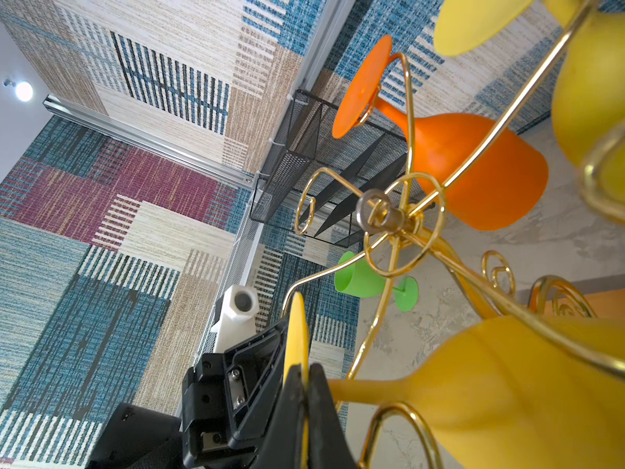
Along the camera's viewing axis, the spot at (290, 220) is 85.1 cm out.
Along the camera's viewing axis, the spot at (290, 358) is 10.2 cm out.
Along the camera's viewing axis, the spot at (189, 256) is 70.4 cm out.
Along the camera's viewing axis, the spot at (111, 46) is 48.2 cm out.
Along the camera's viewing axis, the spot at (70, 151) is 65.7 cm out.
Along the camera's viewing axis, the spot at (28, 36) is 49.2 cm out.
